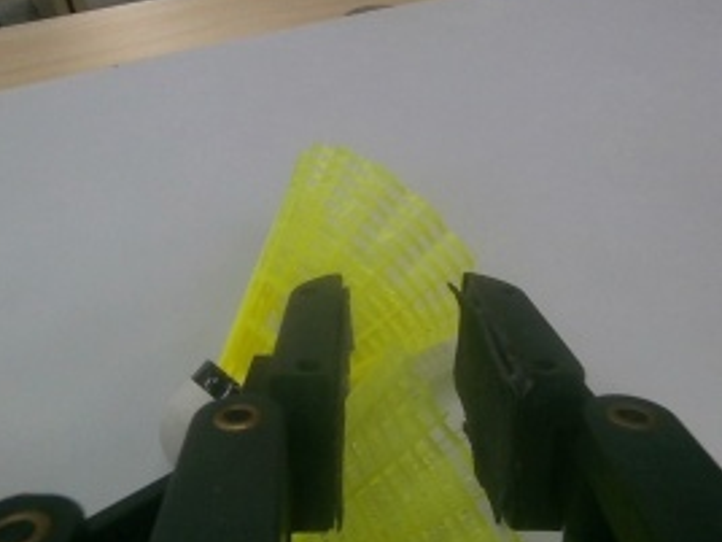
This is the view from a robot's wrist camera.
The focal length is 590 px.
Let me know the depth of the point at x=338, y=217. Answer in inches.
5.0 inches.

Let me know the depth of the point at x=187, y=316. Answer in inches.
7.0 inches.

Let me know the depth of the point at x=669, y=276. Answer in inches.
7.8 inches.

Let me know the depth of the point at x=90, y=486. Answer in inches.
5.6 inches.

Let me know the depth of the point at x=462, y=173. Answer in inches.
8.9 inches.

